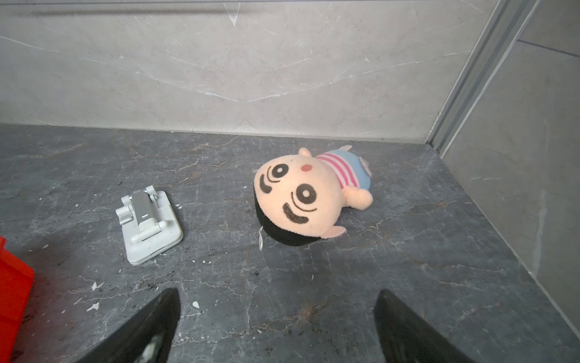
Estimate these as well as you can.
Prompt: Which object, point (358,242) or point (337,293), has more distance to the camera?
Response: point (358,242)

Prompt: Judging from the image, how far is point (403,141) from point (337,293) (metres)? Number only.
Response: 0.384

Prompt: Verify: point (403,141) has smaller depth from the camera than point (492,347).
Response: No.

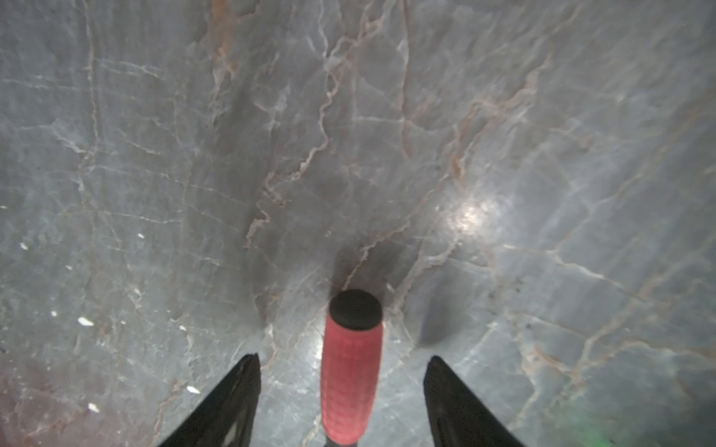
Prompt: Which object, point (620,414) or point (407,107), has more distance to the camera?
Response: point (620,414)

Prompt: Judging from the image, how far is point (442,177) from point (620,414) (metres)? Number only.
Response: 0.126

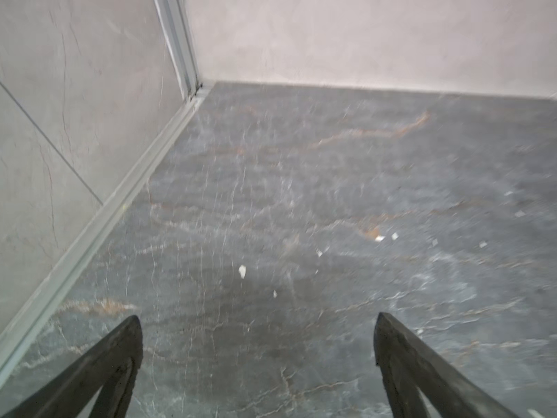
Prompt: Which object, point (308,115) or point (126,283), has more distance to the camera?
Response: point (308,115)

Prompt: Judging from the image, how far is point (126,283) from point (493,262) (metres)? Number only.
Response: 0.321

